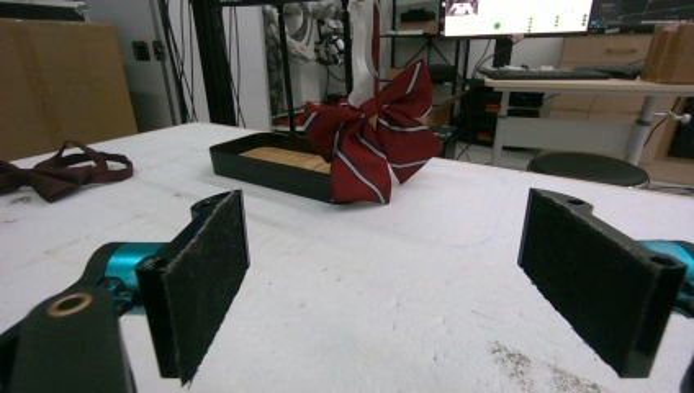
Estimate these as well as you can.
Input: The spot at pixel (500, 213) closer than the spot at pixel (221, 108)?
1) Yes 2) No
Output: 1
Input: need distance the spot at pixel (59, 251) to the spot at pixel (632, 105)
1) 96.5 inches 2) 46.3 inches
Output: 1
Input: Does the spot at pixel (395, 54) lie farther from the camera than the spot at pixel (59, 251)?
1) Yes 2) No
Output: 1
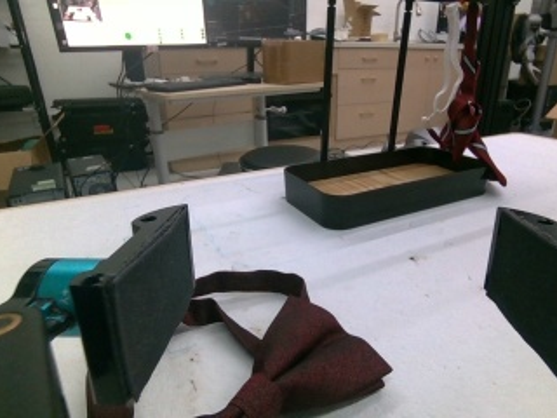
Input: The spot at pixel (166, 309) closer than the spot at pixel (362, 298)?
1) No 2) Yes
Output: 2
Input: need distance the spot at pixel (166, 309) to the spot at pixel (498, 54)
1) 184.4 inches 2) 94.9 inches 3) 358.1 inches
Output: 2
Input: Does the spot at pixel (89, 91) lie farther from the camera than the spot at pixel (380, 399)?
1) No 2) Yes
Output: 2
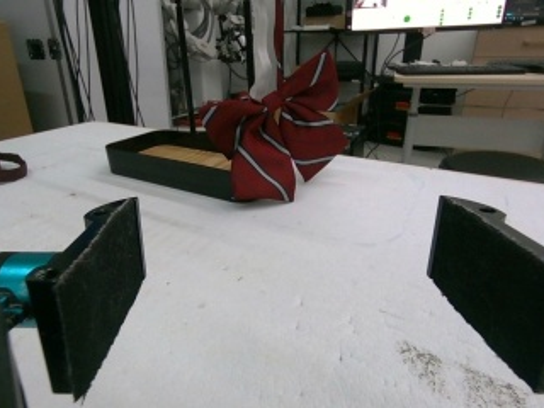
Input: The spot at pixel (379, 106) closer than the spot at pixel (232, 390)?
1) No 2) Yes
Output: 1
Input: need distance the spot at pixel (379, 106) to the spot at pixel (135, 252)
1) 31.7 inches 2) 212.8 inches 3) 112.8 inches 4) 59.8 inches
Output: 3
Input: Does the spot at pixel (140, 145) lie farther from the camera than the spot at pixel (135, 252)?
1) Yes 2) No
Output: 1
